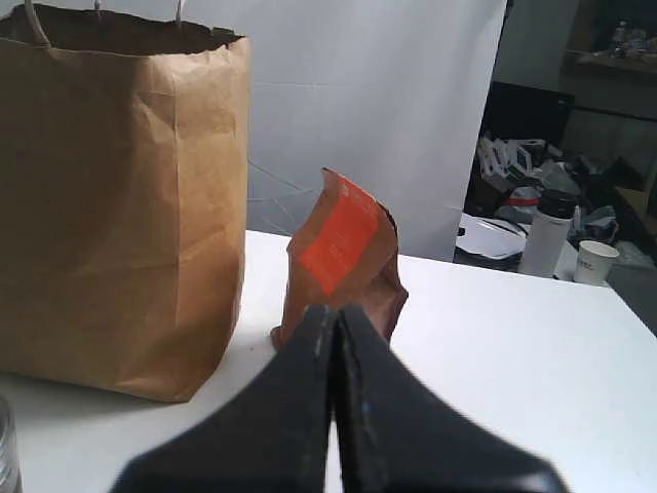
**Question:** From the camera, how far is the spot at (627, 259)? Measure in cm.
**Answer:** roughly 265.7 centimeters

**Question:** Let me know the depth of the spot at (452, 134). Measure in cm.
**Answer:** roughly 89.0 centimeters

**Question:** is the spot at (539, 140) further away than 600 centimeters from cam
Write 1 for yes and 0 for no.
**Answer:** 0

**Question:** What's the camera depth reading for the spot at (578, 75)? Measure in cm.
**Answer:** roughly 305.7 centimeters

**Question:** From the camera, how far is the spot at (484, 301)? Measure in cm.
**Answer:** roughly 64.0 centimeters

